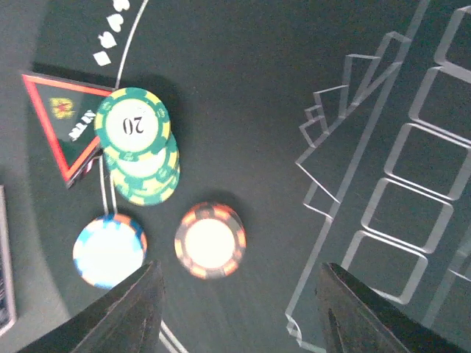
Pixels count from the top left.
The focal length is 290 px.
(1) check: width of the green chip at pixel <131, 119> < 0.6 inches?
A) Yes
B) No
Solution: B)
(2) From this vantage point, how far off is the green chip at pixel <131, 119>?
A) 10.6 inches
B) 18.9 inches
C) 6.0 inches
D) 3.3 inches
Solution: C)
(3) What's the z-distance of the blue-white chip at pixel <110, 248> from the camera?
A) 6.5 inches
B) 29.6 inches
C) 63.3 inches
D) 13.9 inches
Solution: A)
